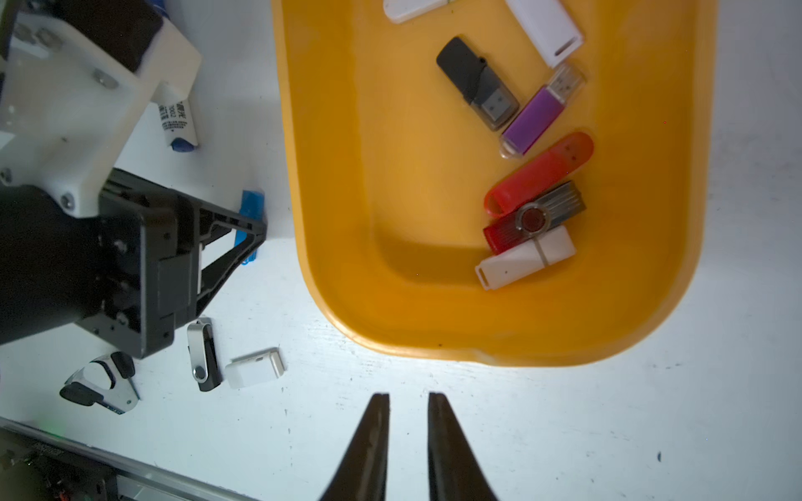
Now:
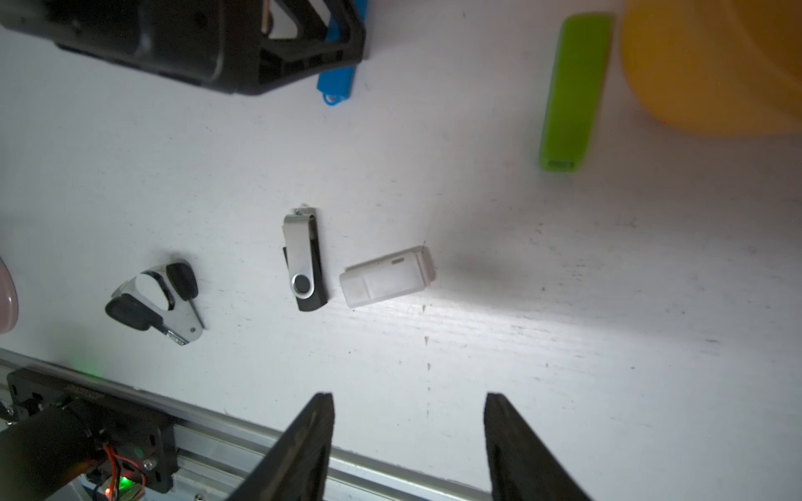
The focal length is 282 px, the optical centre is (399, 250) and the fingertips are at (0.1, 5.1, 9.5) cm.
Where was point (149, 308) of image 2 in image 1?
[93, 390]
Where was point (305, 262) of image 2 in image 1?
[202, 357]
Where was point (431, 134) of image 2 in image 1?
[276, 276]
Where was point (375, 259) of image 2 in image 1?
[249, 355]
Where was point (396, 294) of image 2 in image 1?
[261, 382]
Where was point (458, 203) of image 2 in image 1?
[295, 321]
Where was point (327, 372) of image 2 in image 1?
[224, 434]
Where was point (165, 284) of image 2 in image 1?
[109, 368]
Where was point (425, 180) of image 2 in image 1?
[275, 305]
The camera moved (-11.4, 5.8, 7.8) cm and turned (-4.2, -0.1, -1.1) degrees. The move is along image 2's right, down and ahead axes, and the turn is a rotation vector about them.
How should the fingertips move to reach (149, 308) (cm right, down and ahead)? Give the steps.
In image 1: (93, 390)
Lens distortion: small, but non-square pixels can throw off triangulation
Depth: about 17.7 cm
Right of the camera: about -15.8 cm
Down from the camera: about 3.4 cm
From the fingertips = (right, down, depth) - fingertips = (-15.8, 3.4, 17.7) - (0.1, 5.1, 9.5) = (-15.9, -1.7, 8.2) cm
Would closing now pinch that exact spot? no
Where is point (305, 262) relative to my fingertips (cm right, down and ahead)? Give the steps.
In image 1: (202, 357)
Lens distortion: small
Corrected for the turn = (202, 357) rotated by (4.2, 0.1, 1.1) degrees = (206, 330)
Disparity in x = 206 - 305 = -99 px
Pixels from centre = 206 - 399 = -193 px
Depth = (focal length * move right - pixels from centre * move ahead) / disparity = (282 * (-11.4) - (-193) * 7.8) / (-99) = (-3214.8 - (-1505.4)) / (-99) = -1709.4 / (-99) = 17.3 cm
Right of the camera = (x - centre x) * depth / focal length = (305 - 399) * 17.3 / 282 = -5.8 cm
Down from the camera = (y - centre y) * depth / focal length = (262 - 250) * 17.3 / 282 = 0.7 cm
From the fingertips = (right, down, depth) - fingertips = (-5.8, 0.7, 17.3) - (0.1, 5.1, 9.5) = (-5.9, -4.4, 7.8) cm
Would closing now pinch that exact spot? no
